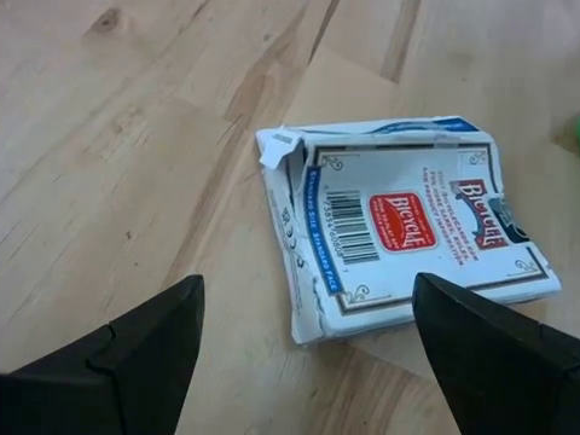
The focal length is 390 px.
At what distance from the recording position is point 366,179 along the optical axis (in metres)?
0.14

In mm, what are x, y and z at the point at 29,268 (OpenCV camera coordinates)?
(-80, 16, 116)

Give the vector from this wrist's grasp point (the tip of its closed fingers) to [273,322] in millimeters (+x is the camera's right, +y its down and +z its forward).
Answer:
(-12, 15, 21)

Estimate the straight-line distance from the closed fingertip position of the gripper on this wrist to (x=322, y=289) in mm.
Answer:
8

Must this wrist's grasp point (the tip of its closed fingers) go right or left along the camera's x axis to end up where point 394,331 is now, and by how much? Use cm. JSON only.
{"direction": "right", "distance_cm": 3.1}

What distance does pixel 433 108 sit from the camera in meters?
0.20

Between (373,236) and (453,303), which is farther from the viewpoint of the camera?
(373,236)

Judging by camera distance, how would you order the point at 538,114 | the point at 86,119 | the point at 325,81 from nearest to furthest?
1. the point at 86,119
2. the point at 325,81
3. the point at 538,114

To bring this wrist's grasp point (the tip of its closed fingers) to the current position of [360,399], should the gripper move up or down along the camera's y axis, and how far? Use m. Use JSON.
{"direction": "down", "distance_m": 0.040}

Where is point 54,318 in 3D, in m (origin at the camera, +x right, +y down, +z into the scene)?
(-0.070, 0.030, 0.113)

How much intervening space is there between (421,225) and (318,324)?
54 millimetres

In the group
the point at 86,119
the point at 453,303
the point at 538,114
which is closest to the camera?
the point at 453,303

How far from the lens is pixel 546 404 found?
62 millimetres

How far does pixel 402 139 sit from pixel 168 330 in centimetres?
10.3

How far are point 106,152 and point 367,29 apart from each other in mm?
146

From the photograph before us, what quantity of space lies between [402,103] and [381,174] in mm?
69

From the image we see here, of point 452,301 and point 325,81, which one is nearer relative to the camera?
point 452,301

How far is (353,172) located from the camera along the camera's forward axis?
133mm

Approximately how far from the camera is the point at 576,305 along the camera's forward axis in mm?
171

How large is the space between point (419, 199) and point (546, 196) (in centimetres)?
9.2

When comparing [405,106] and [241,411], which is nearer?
[241,411]

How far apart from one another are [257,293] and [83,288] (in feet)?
0.18

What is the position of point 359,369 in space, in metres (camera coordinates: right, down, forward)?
(0.023, 0.052, 0.133)

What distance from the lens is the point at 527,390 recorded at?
6.5 cm

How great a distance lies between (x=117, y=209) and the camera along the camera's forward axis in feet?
0.43

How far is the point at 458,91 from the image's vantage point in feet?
0.68

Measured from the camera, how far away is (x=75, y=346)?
65 millimetres
